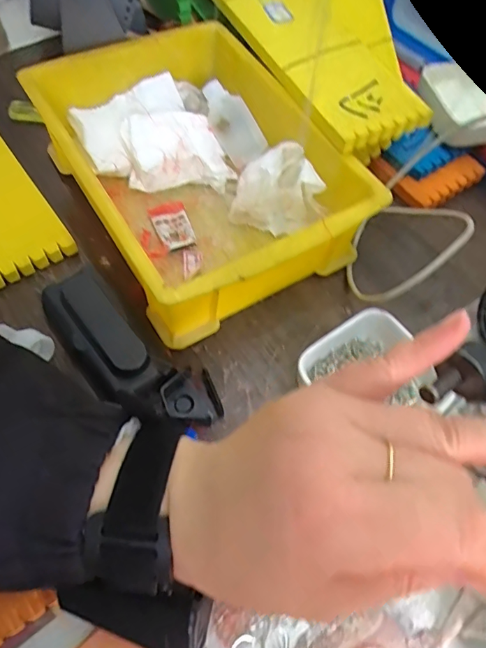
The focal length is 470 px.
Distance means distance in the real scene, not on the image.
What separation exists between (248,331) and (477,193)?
0.254m

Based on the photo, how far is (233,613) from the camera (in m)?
0.247

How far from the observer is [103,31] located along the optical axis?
0.456 m

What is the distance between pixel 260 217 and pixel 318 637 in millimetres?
295

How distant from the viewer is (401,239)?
1.274 feet

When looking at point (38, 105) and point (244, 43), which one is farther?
point (244, 43)

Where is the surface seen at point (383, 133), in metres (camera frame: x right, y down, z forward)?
(0.103, -0.139, 0.340)

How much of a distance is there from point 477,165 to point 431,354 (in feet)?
1.085

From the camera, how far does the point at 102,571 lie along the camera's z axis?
19.4 cm

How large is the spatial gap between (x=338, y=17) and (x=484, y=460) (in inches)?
16.38

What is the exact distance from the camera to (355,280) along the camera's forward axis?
0.375 m

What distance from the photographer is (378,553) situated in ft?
0.435

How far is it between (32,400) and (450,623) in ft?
0.766

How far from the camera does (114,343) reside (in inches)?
11.79

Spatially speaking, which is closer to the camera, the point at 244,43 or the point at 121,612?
the point at 121,612

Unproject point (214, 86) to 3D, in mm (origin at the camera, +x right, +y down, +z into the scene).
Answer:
(-24, -200, 393)

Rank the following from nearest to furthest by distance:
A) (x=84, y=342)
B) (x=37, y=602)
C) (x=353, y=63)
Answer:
(x=37, y=602), (x=84, y=342), (x=353, y=63)

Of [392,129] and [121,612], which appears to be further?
[392,129]

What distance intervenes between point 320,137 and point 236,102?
9.5 cm

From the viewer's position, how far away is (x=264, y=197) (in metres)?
0.375

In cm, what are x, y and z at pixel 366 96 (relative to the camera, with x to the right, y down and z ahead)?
(9.4, -17.2, 35.3)

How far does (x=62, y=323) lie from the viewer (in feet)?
1.043

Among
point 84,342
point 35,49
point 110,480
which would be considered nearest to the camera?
point 110,480
